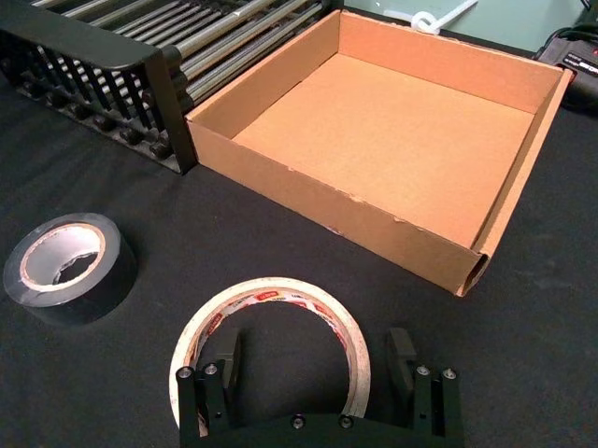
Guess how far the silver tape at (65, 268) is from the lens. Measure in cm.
Approximately 21.3cm.
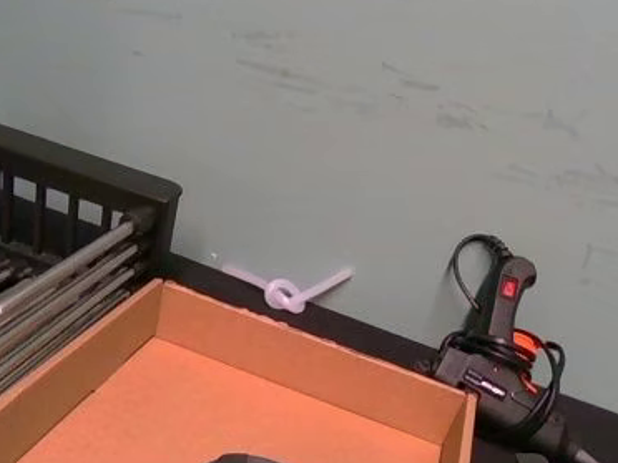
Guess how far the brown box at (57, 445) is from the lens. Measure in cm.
Approximately 31.1cm.
